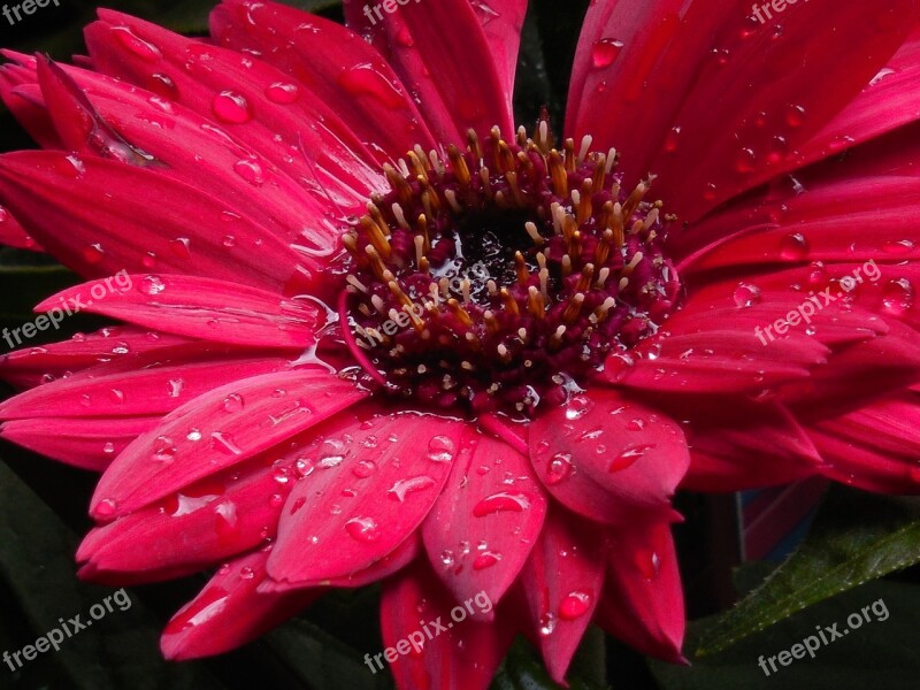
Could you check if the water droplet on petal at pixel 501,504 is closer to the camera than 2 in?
No
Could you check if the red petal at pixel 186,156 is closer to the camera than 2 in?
No
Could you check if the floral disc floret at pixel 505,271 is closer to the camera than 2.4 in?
No
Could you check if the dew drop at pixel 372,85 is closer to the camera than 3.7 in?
No
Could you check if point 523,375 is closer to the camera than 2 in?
No
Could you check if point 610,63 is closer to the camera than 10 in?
Yes
